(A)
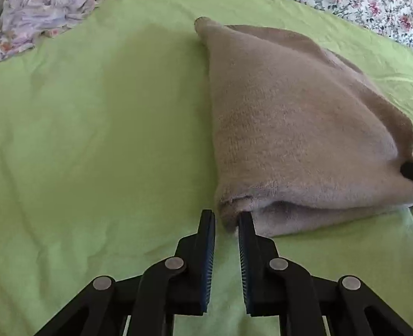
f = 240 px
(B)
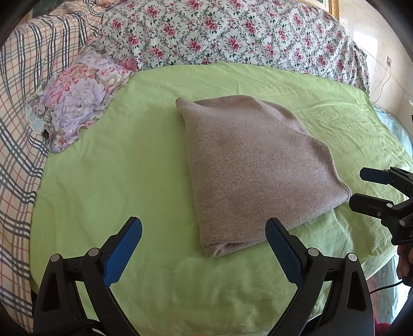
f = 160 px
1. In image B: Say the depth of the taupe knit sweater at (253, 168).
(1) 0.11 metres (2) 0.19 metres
(2) 0.19 metres
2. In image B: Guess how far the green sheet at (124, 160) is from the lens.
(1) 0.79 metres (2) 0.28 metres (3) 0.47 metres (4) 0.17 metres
(2) 0.28 metres
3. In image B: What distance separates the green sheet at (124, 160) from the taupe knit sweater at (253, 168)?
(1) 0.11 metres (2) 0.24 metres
(2) 0.24 metres
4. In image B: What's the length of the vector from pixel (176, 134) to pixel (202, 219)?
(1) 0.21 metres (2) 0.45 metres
(1) 0.21 metres
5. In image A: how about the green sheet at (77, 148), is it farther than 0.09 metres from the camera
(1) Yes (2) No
(1) Yes
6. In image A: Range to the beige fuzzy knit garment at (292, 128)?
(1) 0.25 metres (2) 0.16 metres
(2) 0.16 metres
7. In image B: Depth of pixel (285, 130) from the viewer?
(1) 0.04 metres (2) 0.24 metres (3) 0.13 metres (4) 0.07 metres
(2) 0.24 metres
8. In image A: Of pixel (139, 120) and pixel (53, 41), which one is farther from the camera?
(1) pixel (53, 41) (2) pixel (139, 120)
(1) pixel (53, 41)
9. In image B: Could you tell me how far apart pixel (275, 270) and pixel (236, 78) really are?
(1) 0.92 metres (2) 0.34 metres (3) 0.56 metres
(3) 0.56 metres
